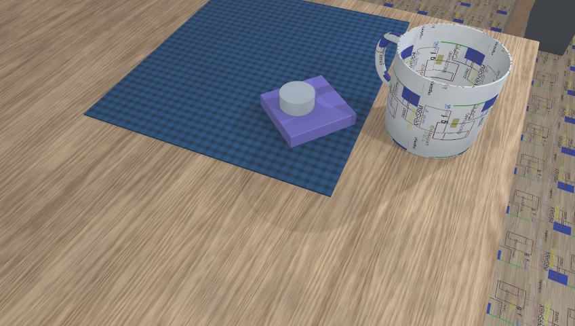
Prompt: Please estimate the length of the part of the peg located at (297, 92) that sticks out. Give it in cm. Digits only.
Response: 1.6

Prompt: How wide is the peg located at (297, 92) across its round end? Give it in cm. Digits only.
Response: 3.7

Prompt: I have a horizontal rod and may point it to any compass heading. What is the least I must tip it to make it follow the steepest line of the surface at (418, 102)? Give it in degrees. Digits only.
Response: 89

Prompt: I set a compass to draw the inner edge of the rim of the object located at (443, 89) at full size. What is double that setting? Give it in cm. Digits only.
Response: 9.6

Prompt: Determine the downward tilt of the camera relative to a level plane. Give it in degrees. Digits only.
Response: 49

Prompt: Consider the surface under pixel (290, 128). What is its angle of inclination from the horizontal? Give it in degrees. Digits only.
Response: 0

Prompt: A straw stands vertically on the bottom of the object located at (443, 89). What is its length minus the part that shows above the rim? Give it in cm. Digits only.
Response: 8.7

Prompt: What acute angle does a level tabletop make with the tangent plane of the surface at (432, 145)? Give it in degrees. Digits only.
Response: 86

